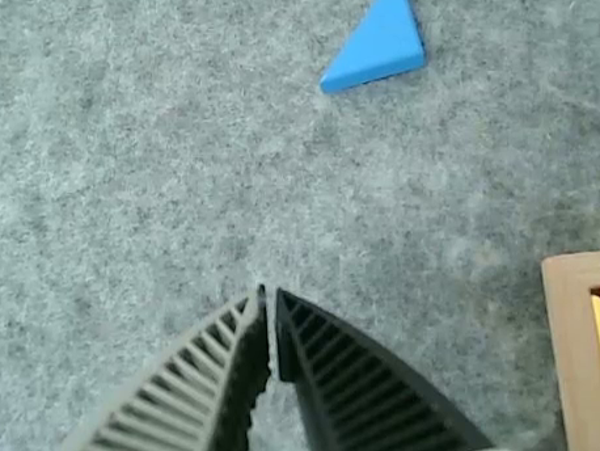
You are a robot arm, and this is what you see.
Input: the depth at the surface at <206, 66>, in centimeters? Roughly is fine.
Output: 20cm
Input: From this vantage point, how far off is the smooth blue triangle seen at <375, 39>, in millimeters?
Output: 184mm
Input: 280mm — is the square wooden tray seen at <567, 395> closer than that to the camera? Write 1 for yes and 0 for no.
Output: 1
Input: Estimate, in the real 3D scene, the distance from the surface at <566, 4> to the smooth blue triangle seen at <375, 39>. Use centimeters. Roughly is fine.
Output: 6cm
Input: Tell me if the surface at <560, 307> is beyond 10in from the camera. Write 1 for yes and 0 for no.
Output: 0
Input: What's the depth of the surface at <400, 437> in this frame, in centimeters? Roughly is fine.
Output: 9cm
